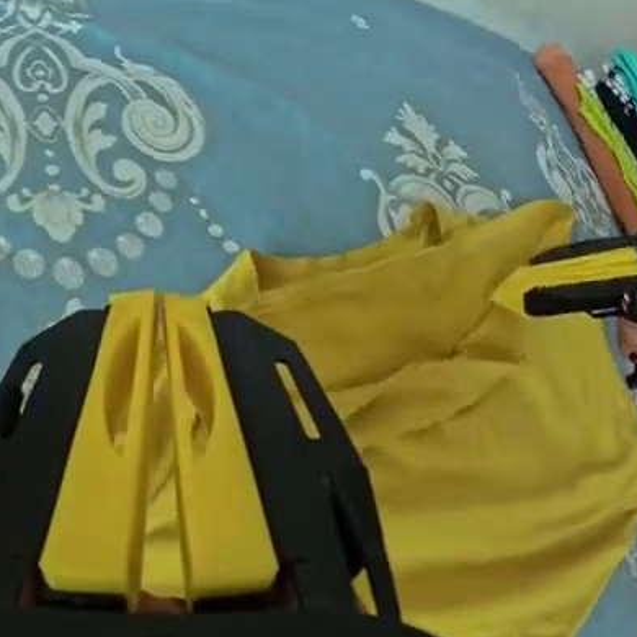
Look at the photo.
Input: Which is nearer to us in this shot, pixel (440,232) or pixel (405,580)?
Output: Pixel (405,580).
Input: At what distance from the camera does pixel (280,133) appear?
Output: 0.437 m.
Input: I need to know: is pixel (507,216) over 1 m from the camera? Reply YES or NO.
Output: NO.
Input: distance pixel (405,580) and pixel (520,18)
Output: 1.134 m.
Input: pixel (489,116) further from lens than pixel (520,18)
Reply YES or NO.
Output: NO.
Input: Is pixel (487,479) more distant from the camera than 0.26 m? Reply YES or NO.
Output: YES.
